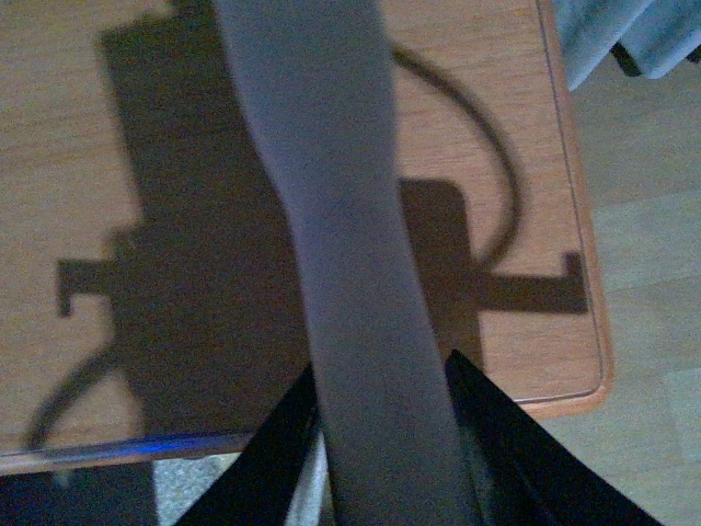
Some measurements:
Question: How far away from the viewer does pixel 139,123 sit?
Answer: 6.0 inches

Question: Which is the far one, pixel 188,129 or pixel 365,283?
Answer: pixel 188,129

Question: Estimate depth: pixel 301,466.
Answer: 2.7 inches

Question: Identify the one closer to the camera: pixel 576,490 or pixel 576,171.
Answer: pixel 576,490

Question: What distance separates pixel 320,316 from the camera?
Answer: 3.5 inches

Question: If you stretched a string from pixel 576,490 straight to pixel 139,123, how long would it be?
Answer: 6.4 inches

